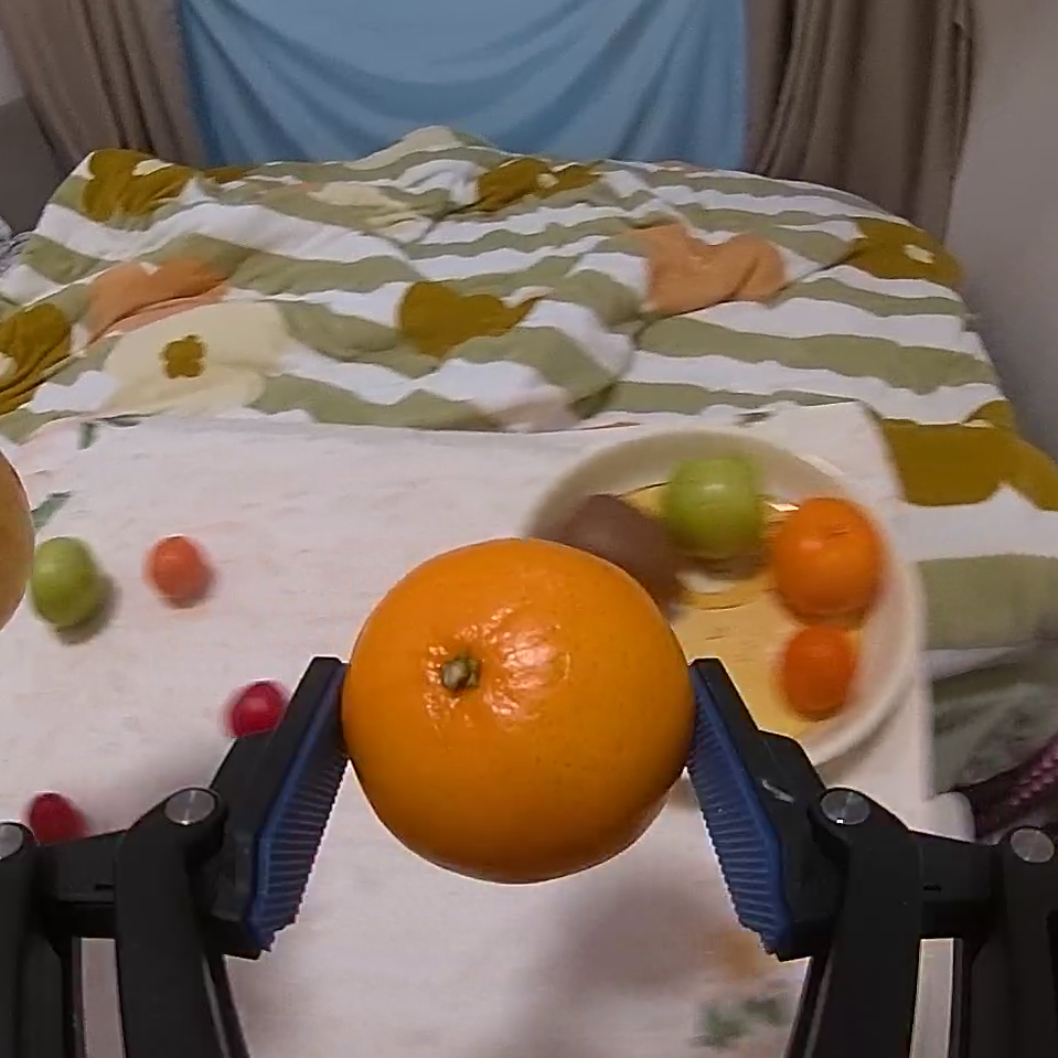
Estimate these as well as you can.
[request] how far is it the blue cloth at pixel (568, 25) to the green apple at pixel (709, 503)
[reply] 1352mm.
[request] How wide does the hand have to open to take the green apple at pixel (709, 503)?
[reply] 50mm.
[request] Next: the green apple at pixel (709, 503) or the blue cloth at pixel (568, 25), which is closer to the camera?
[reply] The green apple.
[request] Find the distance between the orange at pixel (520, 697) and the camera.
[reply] 89mm.
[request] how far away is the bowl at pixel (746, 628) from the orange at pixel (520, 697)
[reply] 251mm.
